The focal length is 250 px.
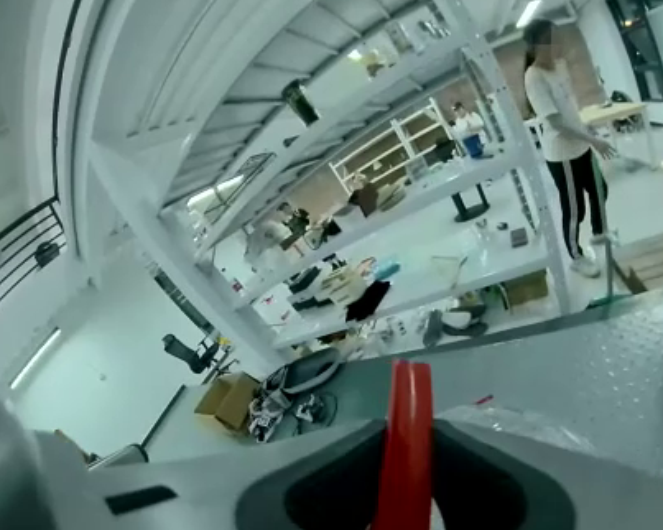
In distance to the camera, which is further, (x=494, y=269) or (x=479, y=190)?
(x=479, y=190)

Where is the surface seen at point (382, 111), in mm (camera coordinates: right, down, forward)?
(230, -842, 1257)

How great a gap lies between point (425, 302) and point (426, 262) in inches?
12.98

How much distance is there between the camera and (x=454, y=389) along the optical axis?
0.690m

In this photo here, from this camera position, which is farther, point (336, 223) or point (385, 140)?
point (385, 140)

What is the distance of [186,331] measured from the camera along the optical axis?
499.7 cm

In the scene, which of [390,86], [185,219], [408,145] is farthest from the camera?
[408,145]

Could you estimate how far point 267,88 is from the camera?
49.02 inches

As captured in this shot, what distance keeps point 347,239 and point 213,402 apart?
2.049 metres

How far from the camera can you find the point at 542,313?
0.956m

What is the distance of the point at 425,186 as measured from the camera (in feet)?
3.044

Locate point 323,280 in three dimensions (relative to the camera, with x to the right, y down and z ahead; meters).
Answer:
(-0.066, 0.119, 1.969)

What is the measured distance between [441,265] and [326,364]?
104.5 cm

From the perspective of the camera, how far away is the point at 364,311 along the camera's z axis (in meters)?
1.317

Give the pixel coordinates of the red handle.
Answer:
[405,464]

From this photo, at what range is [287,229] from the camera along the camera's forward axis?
184.5 centimetres

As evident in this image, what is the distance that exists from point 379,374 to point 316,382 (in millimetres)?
437

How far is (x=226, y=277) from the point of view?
1884mm
